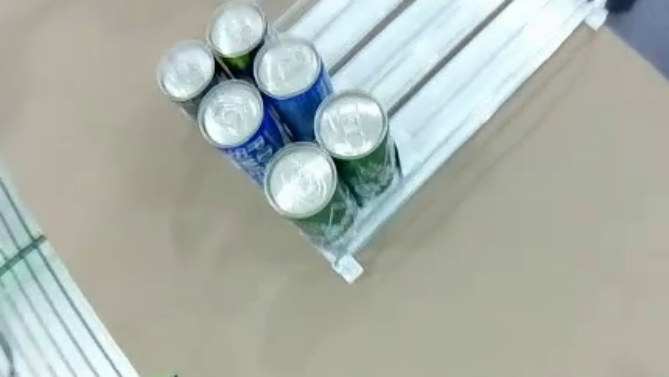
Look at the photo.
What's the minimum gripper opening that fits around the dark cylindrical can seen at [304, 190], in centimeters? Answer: 4.7 centimeters
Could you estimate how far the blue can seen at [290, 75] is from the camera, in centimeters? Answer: 40.4 centimeters
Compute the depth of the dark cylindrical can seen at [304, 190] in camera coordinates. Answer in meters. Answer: 0.386 meters
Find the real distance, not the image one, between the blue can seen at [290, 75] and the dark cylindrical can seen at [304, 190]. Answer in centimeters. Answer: 9.0 centimeters
